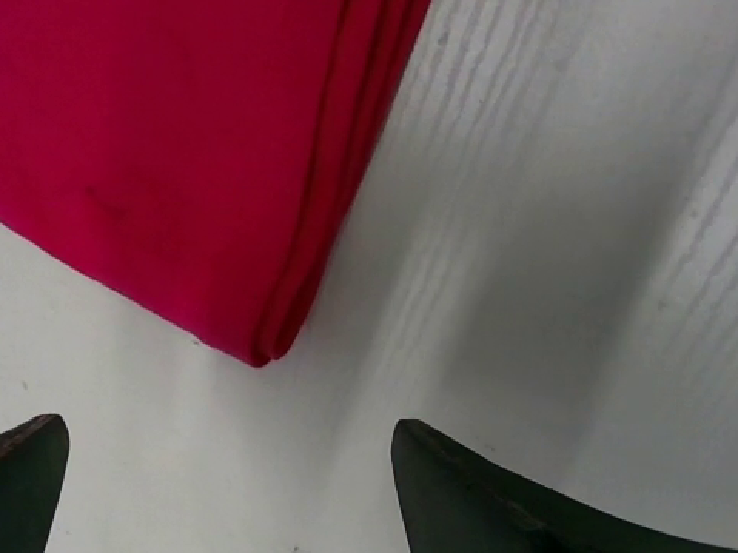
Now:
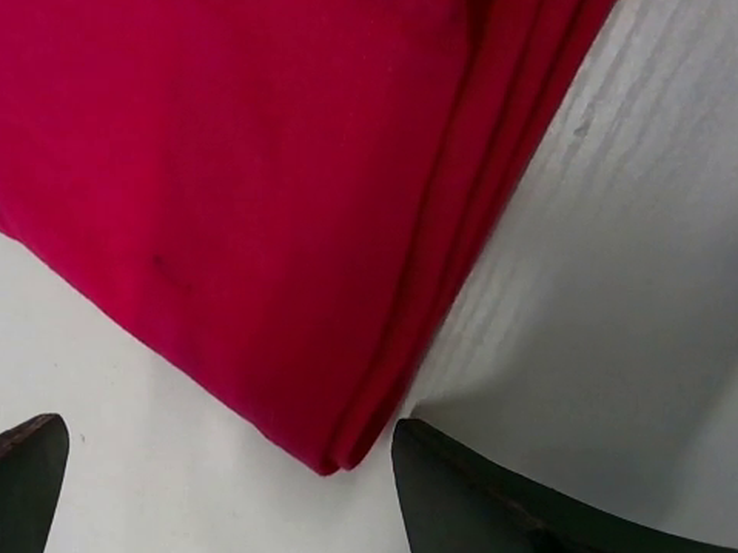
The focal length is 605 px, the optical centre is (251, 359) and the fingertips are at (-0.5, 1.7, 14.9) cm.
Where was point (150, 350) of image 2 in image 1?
[88, 279]
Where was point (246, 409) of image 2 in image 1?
[181, 318]
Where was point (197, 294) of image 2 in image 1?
[129, 219]
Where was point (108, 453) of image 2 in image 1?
[53, 398]
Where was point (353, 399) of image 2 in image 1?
[276, 297]
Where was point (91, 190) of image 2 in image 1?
[19, 130]
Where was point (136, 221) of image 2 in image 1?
[65, 155]
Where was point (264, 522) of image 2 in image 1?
[205, 432]
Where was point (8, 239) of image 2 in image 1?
out of view
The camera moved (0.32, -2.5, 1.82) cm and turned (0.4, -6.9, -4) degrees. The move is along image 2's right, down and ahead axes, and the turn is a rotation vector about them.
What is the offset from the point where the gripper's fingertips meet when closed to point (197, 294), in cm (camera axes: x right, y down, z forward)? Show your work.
Match in image 1: (129, 219)
Lens distortion: small
Without the rotation = (129, 219) rotated by (-0.4, 6.9, 4) degrees = (213, 220)
Shift in y = 220 - 294 = -74 px
Pixels from centre = 220 - 359 = -139 px
Depth = (focal length * move down - pixels from centre * move ahead) / shift = (605 * (-2.5) - (-139) * 1.82) / (-74) = (-1512.5 - (-252.98)) / (-74) = -1259.52 / (-74) = 17.0 cm
Right of the camera = (x - centre x) * depth / focal length = (197 - 251) * 17.0 / 605 = -1.5 cm
Down from the camera = (y - centre y) * depth / focal length = (294 - 359) * 17.0 / 605 = -1.8 cm
Offset = (right, down, depth) - fingertips = (-1.5, -1.8, 17.0) - (-0.5, 1.7, 14.9) = (-1.0, -3.5, 2.1) cm
Between the fingers? no
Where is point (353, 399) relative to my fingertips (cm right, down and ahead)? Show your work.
Match in image 1: (276, 297)
Lens distortion: small
Without the rotation = (276, 297) rotated by (-0.4, 6.9, 4) degrees = (354, 305)
Shift in y = 305 - 399 = -94 px
Pixels from centre = 305 - 359 = -54 px
Depth = (focal length * move down - pixels from centre * move ahead) / shift = (605 * (-2.5) - (-54) * 1.82) / (-94) = (-1512.5 - (-98.28)) / (-94) = -1414.22 / (-94) = 15.0 cm
Right of the camera = (x - centre x) * depth / focal length = (353 - 251) * 15.0 / 605 = 2.5 cm
Down from the camera = (y - centre y) * depth / focal length = (399 - 359) * 15.0 / 605 = 1.0 cm
Offset = (right, down, depth) - fingertips = (2.5, 1.0, 15.0) - (-0.5, 1.7, 14.9) = (3.0, -0.7, 0.1) cm
Between the fingers? maybe
